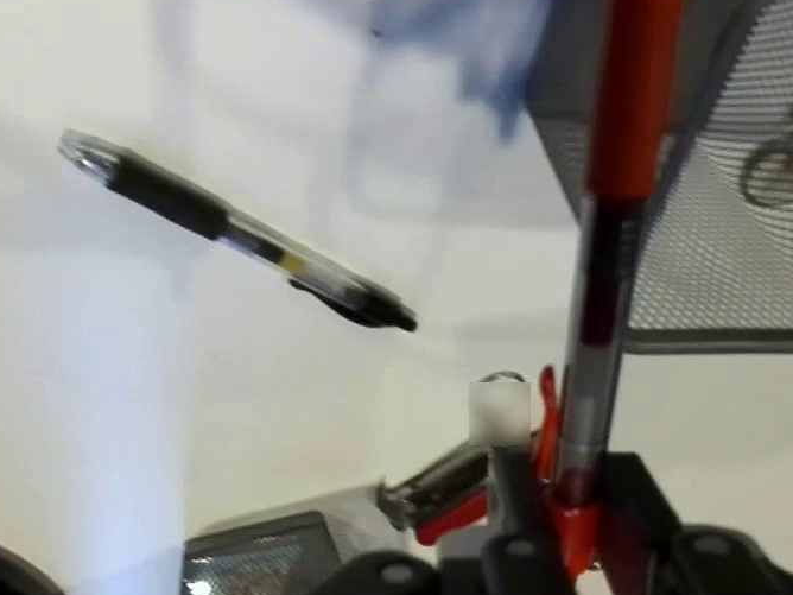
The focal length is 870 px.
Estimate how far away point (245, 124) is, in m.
0.275
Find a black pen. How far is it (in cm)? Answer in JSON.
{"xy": [121, 170], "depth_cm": 26.9}
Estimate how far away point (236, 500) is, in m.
0.403
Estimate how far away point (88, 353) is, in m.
0.325
